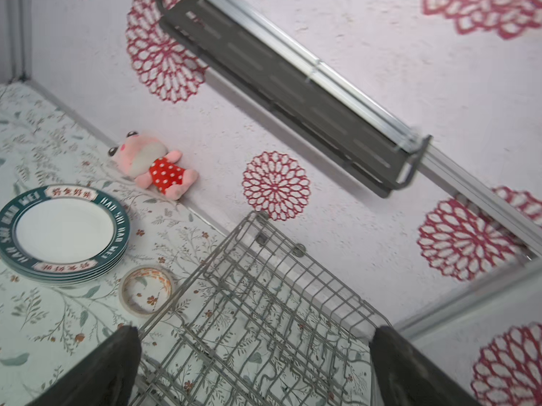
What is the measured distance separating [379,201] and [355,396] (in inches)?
14.96

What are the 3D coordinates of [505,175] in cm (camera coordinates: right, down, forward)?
(40.0, -4.5, 44.3)

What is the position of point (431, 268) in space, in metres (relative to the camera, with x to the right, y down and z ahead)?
(0.351, 0.136, 0.560)

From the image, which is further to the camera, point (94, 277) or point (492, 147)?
point (492, 147)

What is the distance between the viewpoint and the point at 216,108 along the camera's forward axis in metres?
0.55

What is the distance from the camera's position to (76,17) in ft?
1.77

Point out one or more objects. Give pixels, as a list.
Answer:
- grey wire dish rack [251,261]

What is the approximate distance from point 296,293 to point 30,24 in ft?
3.04

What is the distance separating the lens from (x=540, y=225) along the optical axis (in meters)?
0.45

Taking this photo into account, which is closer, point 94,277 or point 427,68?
point 94,277

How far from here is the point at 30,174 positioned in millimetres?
461

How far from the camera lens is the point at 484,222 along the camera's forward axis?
1.596 ft

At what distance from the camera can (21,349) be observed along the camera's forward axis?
0.30 m

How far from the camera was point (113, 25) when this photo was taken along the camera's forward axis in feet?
1.73

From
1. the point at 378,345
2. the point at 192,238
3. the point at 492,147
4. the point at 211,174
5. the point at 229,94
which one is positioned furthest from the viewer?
the point at 211,174

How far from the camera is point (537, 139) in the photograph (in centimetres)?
41.0

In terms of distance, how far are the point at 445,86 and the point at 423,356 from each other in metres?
0.47

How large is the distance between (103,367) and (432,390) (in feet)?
0.31
